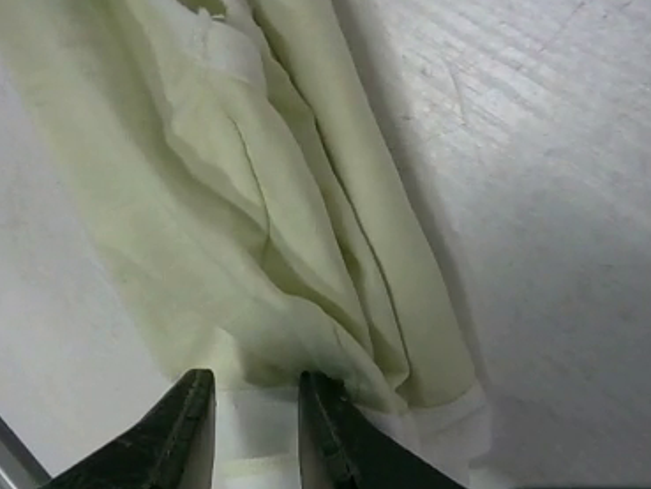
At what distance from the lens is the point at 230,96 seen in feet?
0.437

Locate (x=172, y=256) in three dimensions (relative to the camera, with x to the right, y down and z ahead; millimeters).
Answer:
(-35, 3, 156)

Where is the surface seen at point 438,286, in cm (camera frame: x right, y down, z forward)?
(2.1, 0.8, 13.3)

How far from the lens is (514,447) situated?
0.458 feet

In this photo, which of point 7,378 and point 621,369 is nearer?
point 621,369

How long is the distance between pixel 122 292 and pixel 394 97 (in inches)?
3.35

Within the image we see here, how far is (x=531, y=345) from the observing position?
13.0 centimetres

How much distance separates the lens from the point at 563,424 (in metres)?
0.132

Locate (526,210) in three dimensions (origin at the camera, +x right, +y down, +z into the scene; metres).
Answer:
(0.034, -0.006, 0.123)

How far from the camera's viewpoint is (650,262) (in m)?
0.114

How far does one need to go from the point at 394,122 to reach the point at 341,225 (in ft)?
0.070

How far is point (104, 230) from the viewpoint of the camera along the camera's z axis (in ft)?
0.543

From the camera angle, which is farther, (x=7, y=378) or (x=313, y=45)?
(x=7, y=378)

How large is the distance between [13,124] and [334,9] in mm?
122

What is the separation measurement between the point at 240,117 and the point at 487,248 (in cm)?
5.2

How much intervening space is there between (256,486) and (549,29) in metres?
0.118

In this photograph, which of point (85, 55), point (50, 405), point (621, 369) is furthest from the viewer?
point (50, 405)

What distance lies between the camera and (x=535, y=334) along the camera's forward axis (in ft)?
0.425

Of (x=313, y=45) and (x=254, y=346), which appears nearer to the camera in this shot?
(x=313, y=45)

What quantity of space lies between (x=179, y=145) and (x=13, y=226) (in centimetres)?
10.6

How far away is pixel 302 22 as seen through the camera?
0.126 metres

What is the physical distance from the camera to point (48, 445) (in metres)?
0.264

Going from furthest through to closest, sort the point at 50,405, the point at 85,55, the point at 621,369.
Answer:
1. the point at 50,405
2. the point at 85,55
3. the point at 621,369
